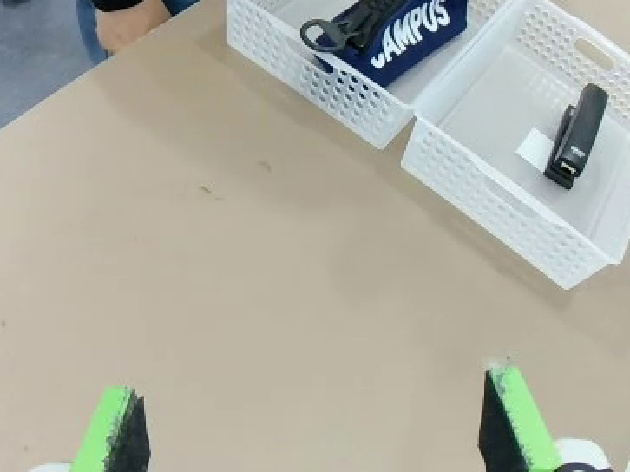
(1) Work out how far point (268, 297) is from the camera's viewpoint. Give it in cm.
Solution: ~47.1 cm
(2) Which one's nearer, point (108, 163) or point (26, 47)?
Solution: point (108, 163)
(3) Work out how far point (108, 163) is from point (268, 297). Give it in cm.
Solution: ~17.3 cm
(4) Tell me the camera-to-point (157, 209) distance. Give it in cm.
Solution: ~48.7 cm
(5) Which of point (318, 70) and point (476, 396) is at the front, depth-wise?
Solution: point (476, 396)
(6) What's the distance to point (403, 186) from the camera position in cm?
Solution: ~55.5 cm
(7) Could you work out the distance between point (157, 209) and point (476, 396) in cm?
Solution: ~29.1 cm
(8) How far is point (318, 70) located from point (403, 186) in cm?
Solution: ~12.8 cm
